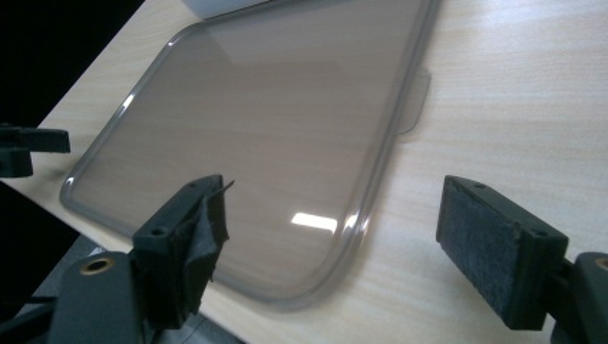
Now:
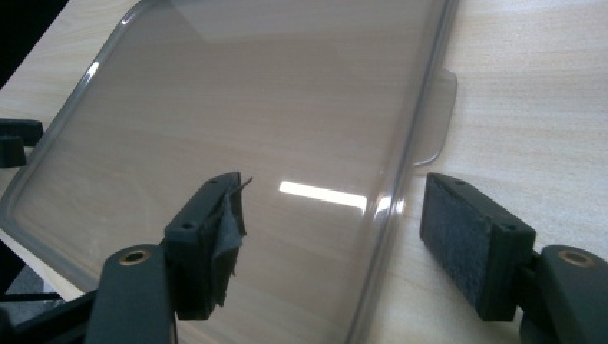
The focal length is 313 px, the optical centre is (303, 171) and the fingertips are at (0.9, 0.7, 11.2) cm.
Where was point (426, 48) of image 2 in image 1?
[409, 53]
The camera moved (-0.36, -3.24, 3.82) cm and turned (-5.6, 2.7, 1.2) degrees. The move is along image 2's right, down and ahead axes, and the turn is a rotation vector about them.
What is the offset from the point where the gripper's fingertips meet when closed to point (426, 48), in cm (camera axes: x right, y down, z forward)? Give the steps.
Same point in image 1: (409, 53)
Lens distortion: small
Corrected for the turn = (409, 53) rotated by (5.6, -2.7, -1.2) degrees = (394, 17)
Disparity in x = 394 − 426 = -32 px
Pixels from centre = 394 − 303 = 91 px
Depth = (focal length × move right − pixels from centre × move ahead) ÷ disparity = (313 × (-0.36) − 91 × 3.82) ÷ (-32) = (-112.68 − 347.62) ÷ (-32) = -460.3 ÷ (-32) = 14.4 cm
Right of the camera = (x − centre x) × depth ÷ focal length = (426 − 303) × 14.4 ÷ 313 = 5.7 cm
Down from the camera = (y − centre y) × depth ÷ focal length = (48 − 171) × 14.4 ÷ 313 = -5.7 cm
From the fingertips = (right, down, depth) − fingertips = (5.7, -5.7, 14.4) − (0.9, 0.7, 11.2) = (4.8, -6.4, 3.2) cm
Between the fingers? no
